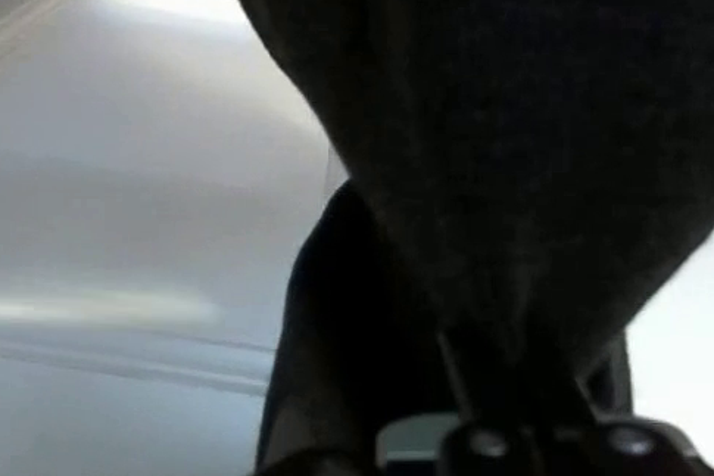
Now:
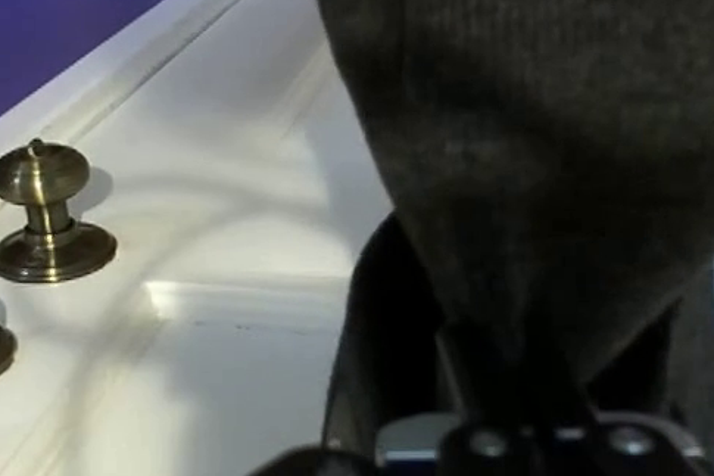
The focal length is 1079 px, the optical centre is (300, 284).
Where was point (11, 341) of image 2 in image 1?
out of view
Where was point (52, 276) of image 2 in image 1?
out of view
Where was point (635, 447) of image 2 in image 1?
on the gripper
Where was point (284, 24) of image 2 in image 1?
out of view
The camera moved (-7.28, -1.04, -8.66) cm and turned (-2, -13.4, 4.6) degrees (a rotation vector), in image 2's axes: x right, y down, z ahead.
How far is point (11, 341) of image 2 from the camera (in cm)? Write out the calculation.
Same point in image 1: out of view, so can't triangulate
Depth by eye ~ 51.5 cm
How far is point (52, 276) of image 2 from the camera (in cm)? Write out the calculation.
Same point in image 1: out of view, so can't triangulate
Depth by eye ~ 58.1 cm
